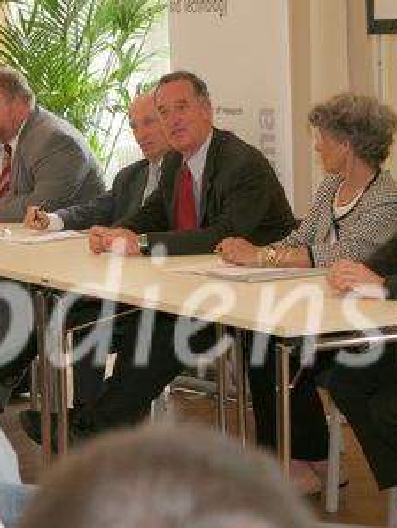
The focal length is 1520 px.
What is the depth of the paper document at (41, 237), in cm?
615.6
